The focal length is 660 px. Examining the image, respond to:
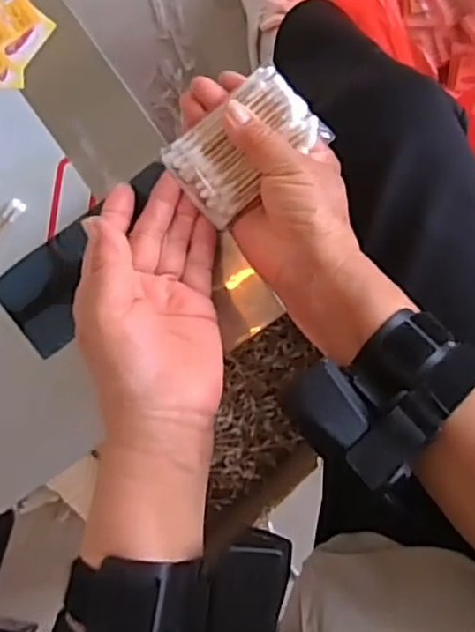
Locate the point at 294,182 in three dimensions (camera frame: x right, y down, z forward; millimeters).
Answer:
(32, -74, 359)

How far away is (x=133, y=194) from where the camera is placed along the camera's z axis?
41.3 centimetres

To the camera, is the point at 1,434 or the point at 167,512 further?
the point at 1,434

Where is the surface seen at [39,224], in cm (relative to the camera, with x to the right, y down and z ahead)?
(-12.4, -6.0, 43.4)

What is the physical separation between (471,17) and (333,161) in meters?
0.47

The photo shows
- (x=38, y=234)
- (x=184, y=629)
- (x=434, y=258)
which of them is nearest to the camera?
(x=184, y=629)

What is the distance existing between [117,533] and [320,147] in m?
0.23

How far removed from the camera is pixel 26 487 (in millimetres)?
460

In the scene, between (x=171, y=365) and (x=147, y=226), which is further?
(x=147, y=226)

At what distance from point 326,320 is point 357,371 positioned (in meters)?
0.03

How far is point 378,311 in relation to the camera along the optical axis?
348 mm

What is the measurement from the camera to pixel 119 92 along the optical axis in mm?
410

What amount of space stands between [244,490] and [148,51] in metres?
0.58

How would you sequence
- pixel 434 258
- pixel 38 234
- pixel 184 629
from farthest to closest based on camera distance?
pixel 38 234, pixel 434 258, pixel 184 629

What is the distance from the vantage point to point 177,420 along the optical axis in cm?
34.3

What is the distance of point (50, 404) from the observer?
0.45 meters

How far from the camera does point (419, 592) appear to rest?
35.0 cm

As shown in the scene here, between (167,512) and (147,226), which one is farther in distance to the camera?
(147,226)

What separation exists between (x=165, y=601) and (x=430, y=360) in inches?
6.48

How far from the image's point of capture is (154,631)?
320 mm

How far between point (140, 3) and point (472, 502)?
2.480ft

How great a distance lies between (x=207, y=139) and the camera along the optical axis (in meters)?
0.39

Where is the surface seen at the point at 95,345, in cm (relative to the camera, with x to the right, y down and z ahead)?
(-6.8, 1.3, 34.1)
